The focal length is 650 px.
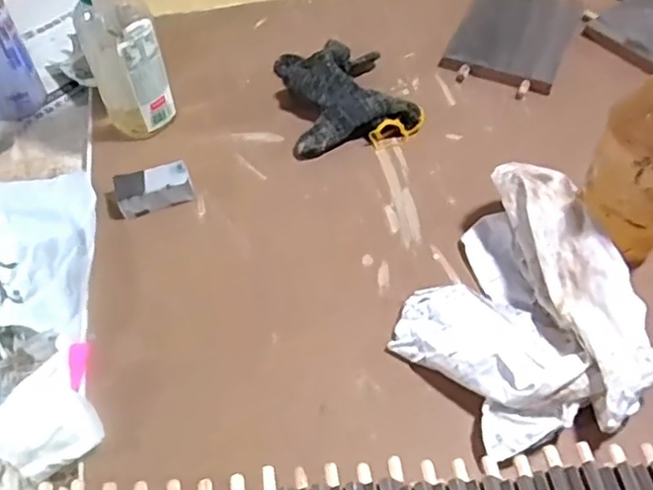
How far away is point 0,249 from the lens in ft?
1.96

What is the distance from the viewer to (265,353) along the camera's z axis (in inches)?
20.41

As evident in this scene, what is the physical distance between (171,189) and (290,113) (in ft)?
0.53

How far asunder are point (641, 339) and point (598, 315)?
0.03 m

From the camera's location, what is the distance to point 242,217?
592mm

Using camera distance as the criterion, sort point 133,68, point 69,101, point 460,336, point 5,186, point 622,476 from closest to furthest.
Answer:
point 622,476 < point 460,336 < point 133,68 < point 5,186 < point 69,101

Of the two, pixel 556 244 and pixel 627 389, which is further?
pixel 556 244

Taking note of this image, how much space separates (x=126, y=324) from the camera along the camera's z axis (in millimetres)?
524

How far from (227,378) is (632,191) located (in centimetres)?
33.2

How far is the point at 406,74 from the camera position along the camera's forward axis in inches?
27.93

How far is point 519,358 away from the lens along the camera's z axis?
1.553 ft

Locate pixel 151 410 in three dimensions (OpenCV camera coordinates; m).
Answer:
(-0.132, 0.125, 0.484)

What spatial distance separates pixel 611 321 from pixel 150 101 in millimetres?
446

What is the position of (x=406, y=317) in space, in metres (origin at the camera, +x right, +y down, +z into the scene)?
(0.063, 0.058, 0.518)

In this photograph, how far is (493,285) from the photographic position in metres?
0.54

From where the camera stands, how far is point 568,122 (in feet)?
2.19

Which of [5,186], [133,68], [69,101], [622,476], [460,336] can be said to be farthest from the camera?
[69,101]

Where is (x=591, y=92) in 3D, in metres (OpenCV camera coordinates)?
(0.275, -0.159, 0.685)

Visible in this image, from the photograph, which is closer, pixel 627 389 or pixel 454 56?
pixel 627 389

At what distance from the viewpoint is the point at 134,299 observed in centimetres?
53.7

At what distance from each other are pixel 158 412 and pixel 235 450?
66 mm

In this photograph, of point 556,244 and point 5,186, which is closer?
point 556,244

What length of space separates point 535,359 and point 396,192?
20.6cm
